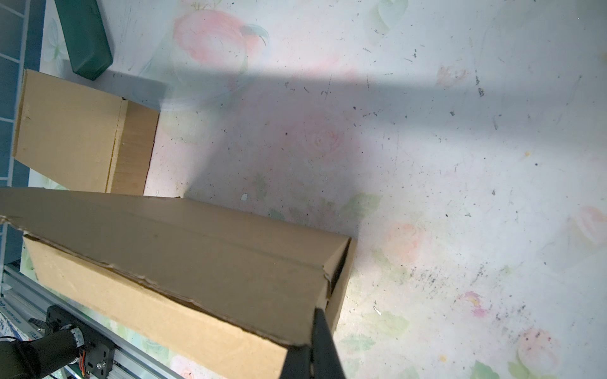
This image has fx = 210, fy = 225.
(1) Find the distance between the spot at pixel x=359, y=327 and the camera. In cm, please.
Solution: That's 27.1 centimeters.
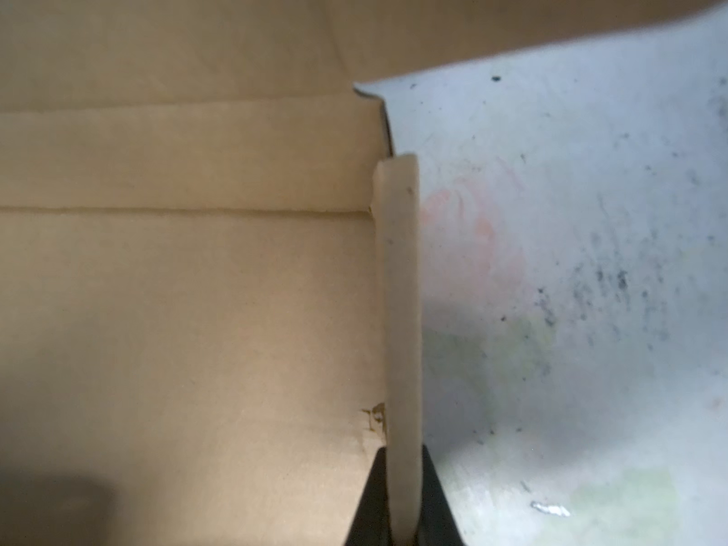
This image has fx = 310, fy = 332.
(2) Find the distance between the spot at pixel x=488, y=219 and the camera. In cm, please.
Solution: That's 10.1 centimeters.
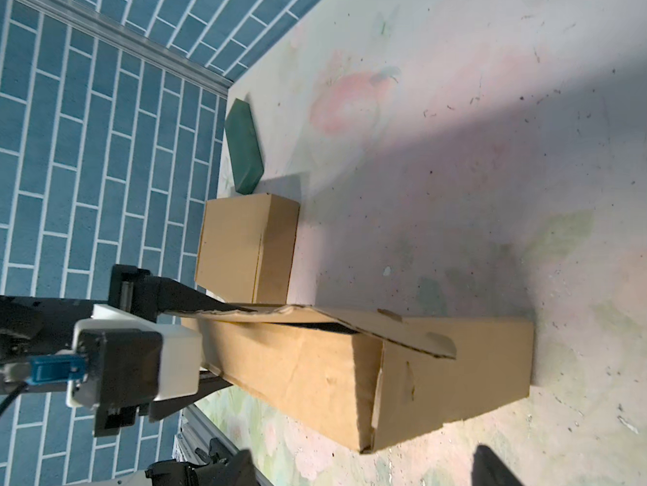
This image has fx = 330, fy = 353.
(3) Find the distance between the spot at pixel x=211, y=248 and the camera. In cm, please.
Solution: That's 65.8 centimeters.
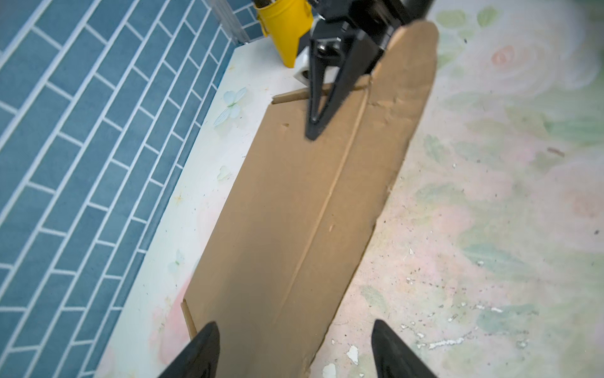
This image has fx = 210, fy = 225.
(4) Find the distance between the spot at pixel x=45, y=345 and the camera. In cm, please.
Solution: That's 35.0 centimeters.
